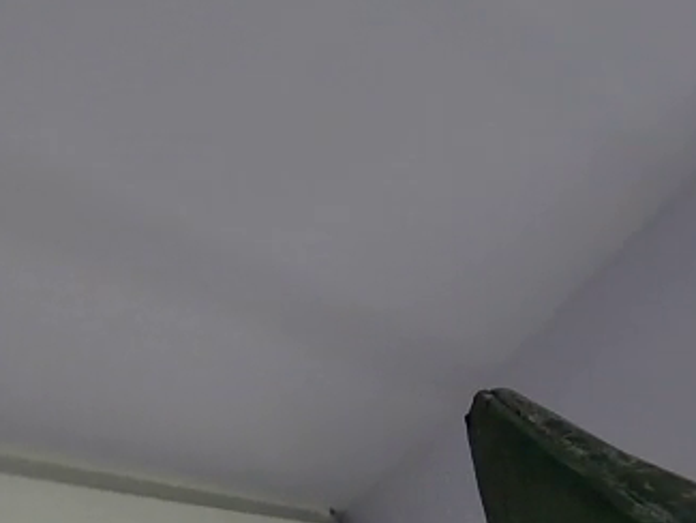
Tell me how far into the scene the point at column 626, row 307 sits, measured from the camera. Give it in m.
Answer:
0.993
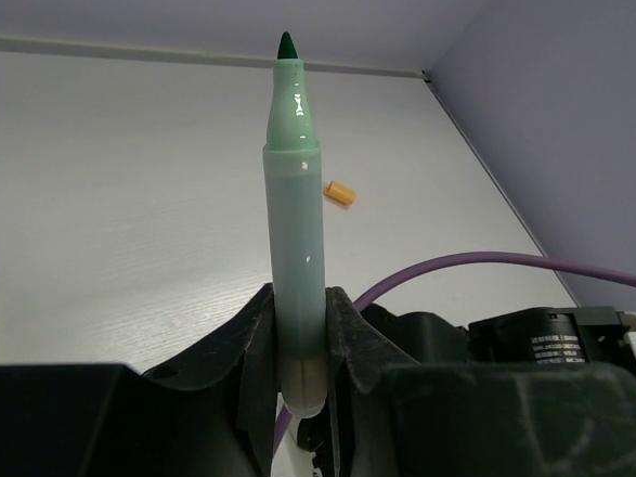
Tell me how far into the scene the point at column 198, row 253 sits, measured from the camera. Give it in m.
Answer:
0.467
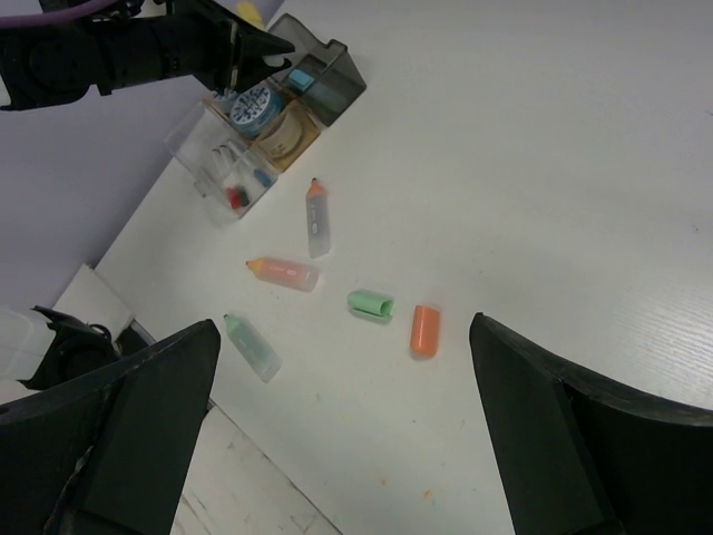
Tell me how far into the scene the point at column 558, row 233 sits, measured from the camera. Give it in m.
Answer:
0.376
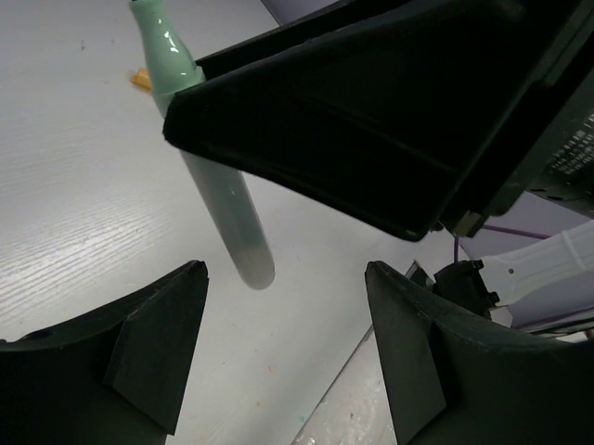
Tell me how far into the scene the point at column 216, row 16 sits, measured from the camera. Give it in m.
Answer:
0.642
